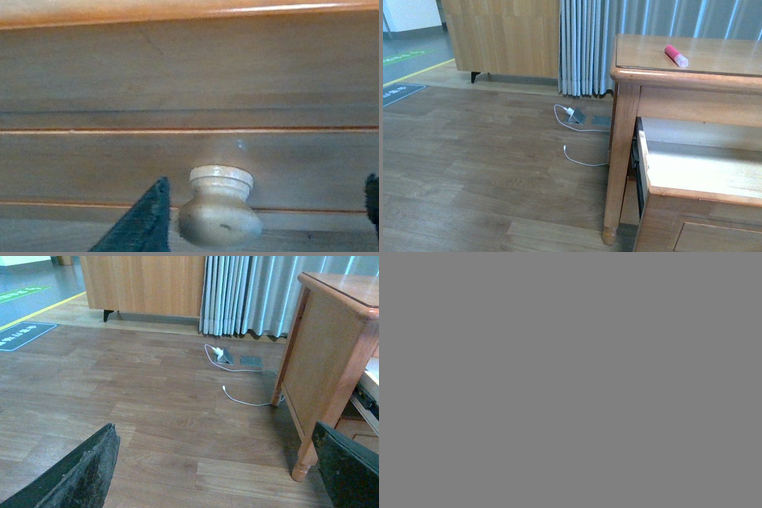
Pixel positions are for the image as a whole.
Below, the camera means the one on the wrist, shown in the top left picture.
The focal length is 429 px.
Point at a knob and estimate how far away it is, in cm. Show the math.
Pixel: (219, 207)
Endpoints: (219, 165), (219, 247)
Apparent span = 247 - 165 = 82 px
True span ~ 2.1 cm
Distance from the camera = focal length * true span / apparent span = 429 * 2.1 / 82 = 11.0 cm
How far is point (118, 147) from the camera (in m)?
0.111
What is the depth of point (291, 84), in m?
0.080
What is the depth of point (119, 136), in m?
0.106
